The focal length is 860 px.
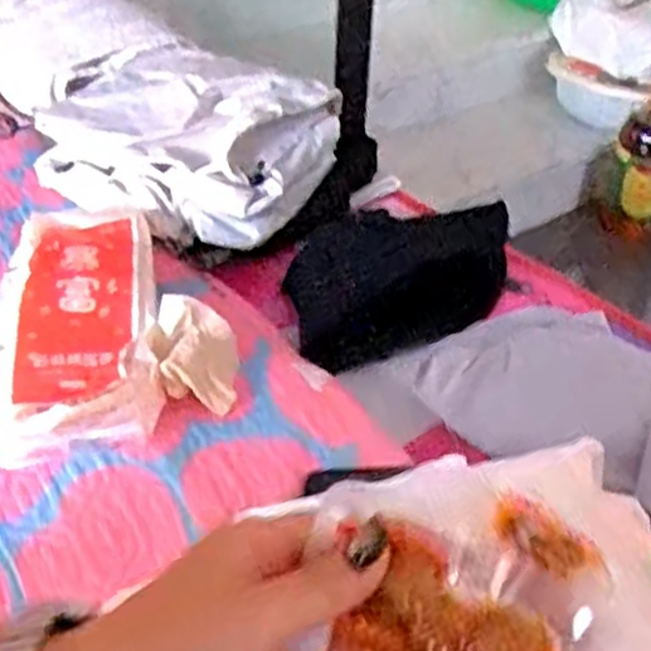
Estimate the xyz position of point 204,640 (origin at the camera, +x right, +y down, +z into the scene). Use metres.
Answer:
(-0.039, 0.101, 0.281)

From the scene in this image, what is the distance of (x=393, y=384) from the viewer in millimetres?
790

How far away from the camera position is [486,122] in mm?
1994

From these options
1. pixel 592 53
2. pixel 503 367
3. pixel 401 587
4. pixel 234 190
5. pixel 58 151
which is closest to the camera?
pixel 401 587

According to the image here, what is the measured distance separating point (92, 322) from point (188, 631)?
0.492m

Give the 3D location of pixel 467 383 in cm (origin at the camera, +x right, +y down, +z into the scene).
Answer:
(12.8, 5.2, 77.3)

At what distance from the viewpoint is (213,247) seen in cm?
90.4

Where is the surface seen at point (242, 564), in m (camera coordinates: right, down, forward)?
(-0.027, 0.079, 0.288)

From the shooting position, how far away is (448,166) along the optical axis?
80.41 inches

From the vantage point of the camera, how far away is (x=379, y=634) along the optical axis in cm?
28.5

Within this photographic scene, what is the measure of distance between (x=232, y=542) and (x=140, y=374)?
17.21 inches

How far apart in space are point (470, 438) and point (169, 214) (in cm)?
37.9

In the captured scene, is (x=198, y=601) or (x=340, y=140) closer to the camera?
(x=198, y=601)

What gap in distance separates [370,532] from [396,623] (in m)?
0.031

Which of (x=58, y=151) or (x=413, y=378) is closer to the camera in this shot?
(x=413, y=378)

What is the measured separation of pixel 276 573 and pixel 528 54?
1.829 m

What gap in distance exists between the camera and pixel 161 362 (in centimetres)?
71.6

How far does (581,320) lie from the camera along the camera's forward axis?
0.834 metres

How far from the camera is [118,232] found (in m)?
0.818

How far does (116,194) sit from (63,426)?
34.5cm

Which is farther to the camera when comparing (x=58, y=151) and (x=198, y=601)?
(x=58, y=151)

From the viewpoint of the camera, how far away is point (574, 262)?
1.783 m

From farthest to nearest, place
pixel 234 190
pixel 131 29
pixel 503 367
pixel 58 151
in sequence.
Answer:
pixel 131 29, pixel 58 151, pixel 234 190, pixel 503 367
